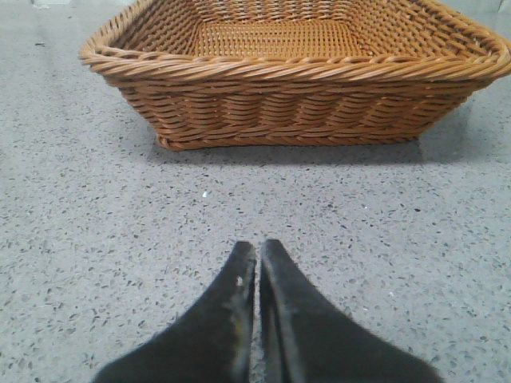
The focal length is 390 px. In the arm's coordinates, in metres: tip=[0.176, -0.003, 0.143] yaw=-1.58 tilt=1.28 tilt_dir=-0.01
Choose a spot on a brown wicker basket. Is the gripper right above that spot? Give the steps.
Brown wicker basket: pixel (295, 96)
Going straight down, the gripper lands at: (249, 359)
Error right in the picture ≈ 0.022 m
Error up in the picture ≈ 0.124 m
Picture right, in the arm's axes = (cos(yaw), sin(yaw)) = (cos(-1.58), sin(-1.58)) = (-0.009, -1.000)
Picture up, in the arm's axes = (-sin(yaw), cos(yaw)) = (1.000, -0.009)
Move = error right × picture right + error up × picture up = 0.022 × (-0.009, -1.000) + 0.124 × (1.000, -0.009) = (0.124, -0.023) m
Target = tip + move = (0.176, -0.003) + (0.124, -0.023) = (0.300, -0.026) m
Distance to move = √(0.124² + (-0.023)²) = 0.126 m
Lined up (within 0.02 m)? 0.126 ≥ 0.02, so no
